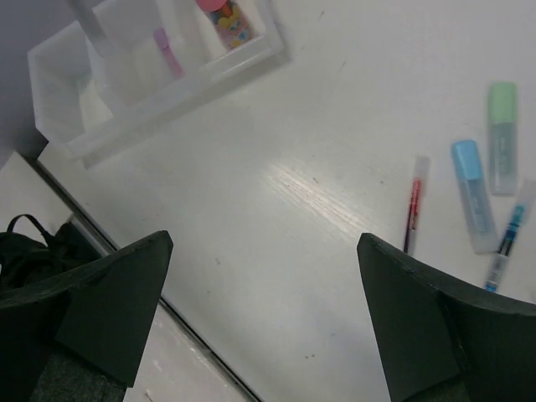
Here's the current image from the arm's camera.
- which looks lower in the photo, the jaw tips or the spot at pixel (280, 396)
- In the photo, the spot at pixel (280, 396) appears lower than the jaw tips.
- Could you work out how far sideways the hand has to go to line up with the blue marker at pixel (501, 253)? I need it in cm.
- 23.0 cm to the right, more or less.
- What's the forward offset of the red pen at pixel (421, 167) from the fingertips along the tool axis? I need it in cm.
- Estimated 18.1 cm.
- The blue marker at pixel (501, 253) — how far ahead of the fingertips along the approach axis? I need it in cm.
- Roughly 8.7 cm.
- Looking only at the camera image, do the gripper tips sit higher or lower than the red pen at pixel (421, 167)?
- In the camera image, the gripper tips appear lower than the red pen at pixel (421, 167).
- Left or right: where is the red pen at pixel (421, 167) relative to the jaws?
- right
